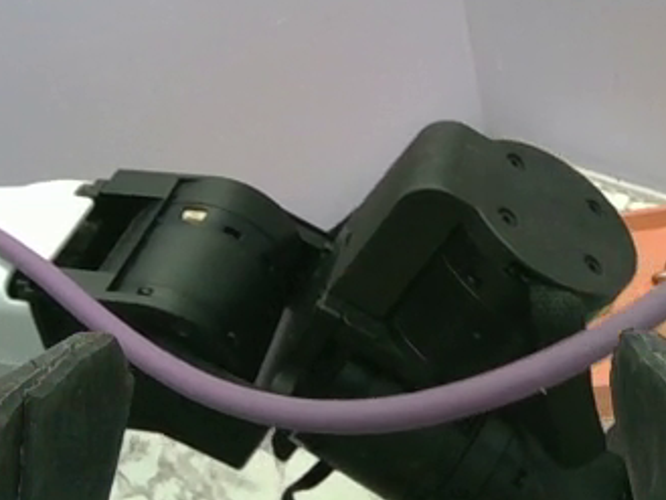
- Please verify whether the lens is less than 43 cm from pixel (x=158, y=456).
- no
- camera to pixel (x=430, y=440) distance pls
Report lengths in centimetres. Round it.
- Pixel (x=430, y=440) is at a depth of 27 cm.
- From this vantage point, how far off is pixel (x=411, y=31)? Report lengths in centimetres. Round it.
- Pixel (x=411, y=31) appears at a camera distance of 99 cm.
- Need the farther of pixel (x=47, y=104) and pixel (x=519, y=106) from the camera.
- Checking pixel (x=47, y=104) against pixel (x=519, y=106), the farther from the camera turns out to be pixel (x=519, y=106).
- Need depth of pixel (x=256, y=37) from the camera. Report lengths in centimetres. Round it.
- The depth of pixel (x=256, y=37) is 87 cm.
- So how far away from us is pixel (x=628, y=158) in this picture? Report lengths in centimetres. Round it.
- From the viewpoint of this photo, pixel (x=628, y=158) is 94 cm away.
